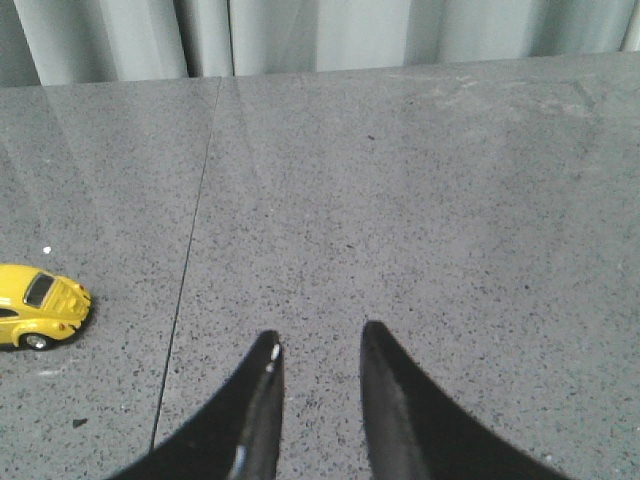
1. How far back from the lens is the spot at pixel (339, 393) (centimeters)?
27.7
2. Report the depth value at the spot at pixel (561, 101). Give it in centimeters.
55.8
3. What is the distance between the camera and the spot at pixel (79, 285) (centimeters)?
32.7
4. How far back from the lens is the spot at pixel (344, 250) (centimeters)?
37.1
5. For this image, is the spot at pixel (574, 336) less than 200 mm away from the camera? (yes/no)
no
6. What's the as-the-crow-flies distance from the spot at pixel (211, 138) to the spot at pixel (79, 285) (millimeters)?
233
